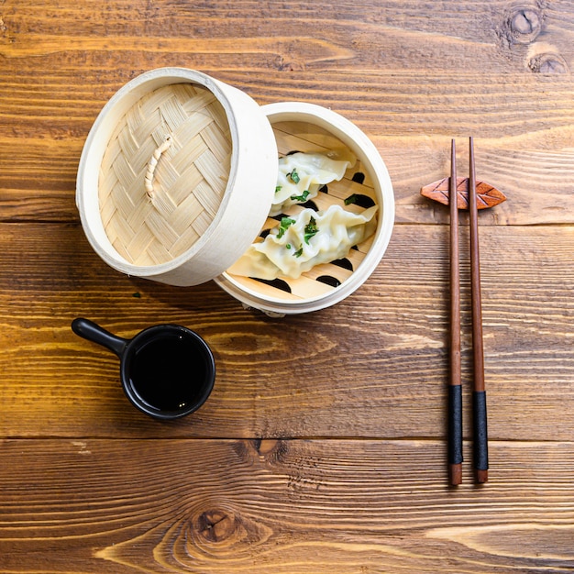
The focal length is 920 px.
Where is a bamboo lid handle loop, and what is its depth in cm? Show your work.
Pixel: (155, 165)
Opposite edges: (146, 193), (168, 136)
Size in pixels = √((168 − 146)² + (193 − 136)²) = 61 px
Real size ≈ 3.7 cm
Distance from the camera = focal length × real size / size in pixels = 920 × 3.7 / 61 = 55.8 cm
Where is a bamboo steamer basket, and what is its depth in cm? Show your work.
Pixel: (216, 186)
Opposite edges: (82, 153), (390, 230)
Size in pixels = √((390 − 82)² + (230 − 153)²) = 317 px
Real size ≈ 19.6 cm
Distance from the camera = focal length × real size / size in pixels = 920 × 19.6 / 317 = 56.9 cm
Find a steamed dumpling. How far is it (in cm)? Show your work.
Pixel: (305, 243)
Opposite edges: (230, 272), (377, 208)
Size in pixels = √((377 − 230)² + (272 − 208)²) = 160 px
Real size ≈ 10.8 cm
Distance from the camera = focal length × real size / size in pixels = 920 × 10.8 / 160 = 62.1 cm
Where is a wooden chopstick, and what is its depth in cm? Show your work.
Pixel: (454, 337)
Opposite edges: (454, 142), (454, 483)
Size in pixels = 483 − 142 = 341 px
Real size ≈ 23.0 cm
Distance from the camera = focal length × real size / size in pixels = 920 × 23.0 / 341 = 62.1 cm
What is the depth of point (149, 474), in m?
0.636
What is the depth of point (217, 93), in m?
0.551
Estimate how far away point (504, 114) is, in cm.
65.4
